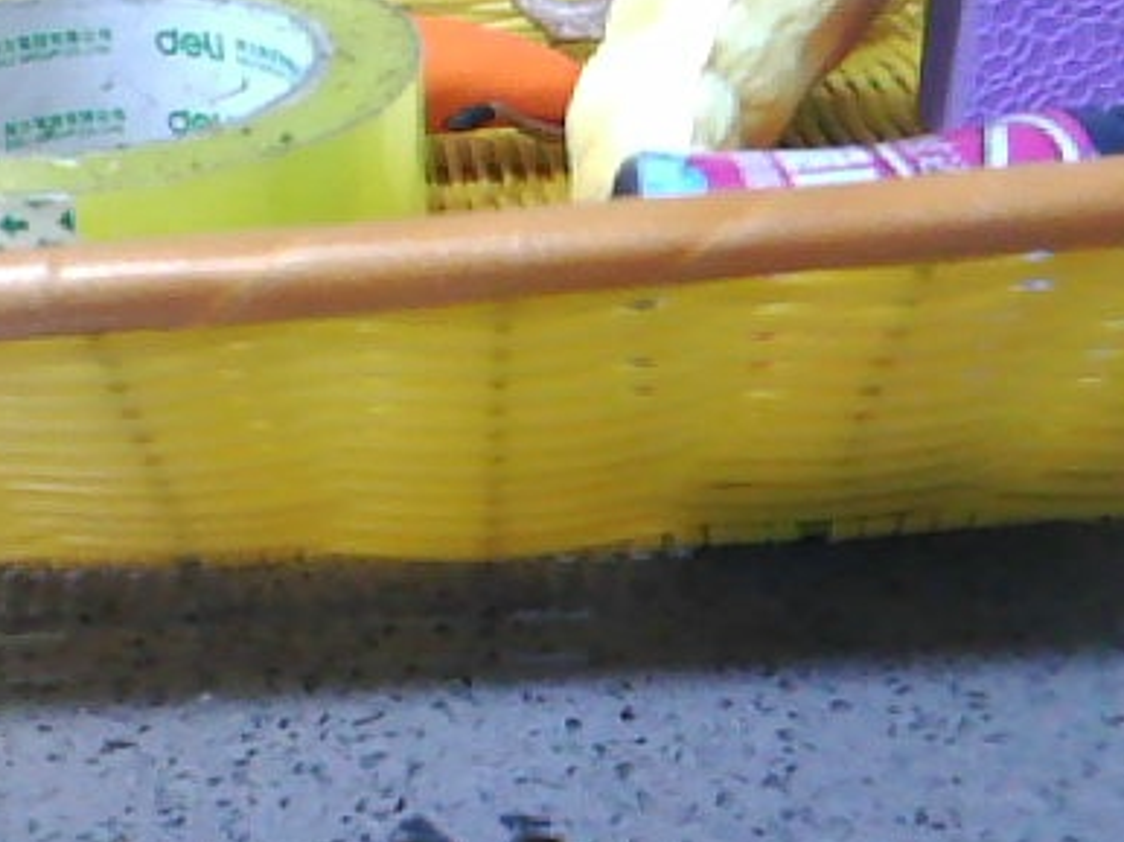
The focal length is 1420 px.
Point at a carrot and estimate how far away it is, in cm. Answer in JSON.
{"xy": [496, 74], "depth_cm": 30.3}
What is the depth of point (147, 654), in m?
0.201
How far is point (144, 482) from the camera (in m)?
0.175
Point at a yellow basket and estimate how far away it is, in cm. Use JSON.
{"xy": [449, 406], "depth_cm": 16.2}
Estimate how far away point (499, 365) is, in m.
0.154
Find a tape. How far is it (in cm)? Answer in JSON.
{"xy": [62, 112], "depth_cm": 26.8}
